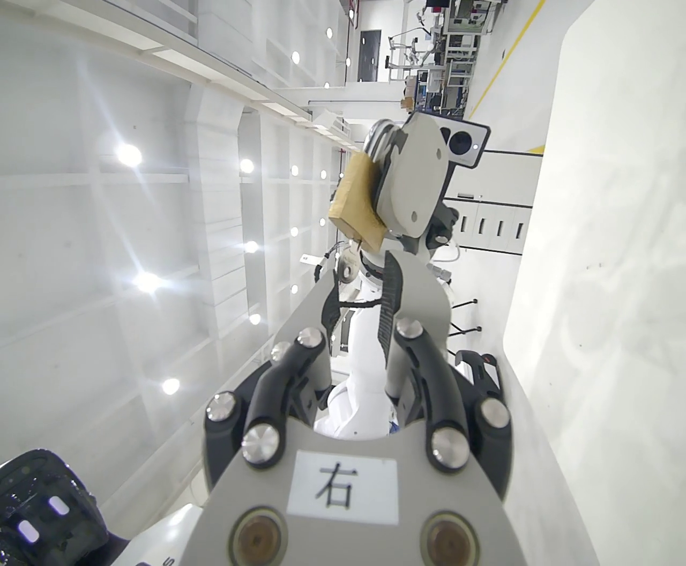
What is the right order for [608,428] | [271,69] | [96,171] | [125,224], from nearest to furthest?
[608,428], [96,171], [125,224], [271,69]

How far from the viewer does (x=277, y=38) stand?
14.567 feet

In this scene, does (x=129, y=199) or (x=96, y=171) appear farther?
(x=129, y=199)

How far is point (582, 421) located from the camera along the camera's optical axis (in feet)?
0.934

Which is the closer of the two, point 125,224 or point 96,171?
point 96,171

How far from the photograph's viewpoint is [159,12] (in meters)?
2.753

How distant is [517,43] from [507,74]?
362 millimetres

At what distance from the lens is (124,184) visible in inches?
117.39

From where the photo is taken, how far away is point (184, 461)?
416.6 cm

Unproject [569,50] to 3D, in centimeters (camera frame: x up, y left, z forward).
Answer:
(34.6, -34.2, 37.8)

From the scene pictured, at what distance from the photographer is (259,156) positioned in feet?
15.296

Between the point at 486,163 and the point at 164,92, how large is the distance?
410.2cm

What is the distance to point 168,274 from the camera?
3662 mm

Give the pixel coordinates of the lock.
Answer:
(358, 196)

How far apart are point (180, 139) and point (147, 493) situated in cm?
550.0

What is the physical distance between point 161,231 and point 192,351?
2040 mm

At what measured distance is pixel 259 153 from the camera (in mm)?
4642

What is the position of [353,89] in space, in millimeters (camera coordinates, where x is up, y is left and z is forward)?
(3571, -1, 5066)
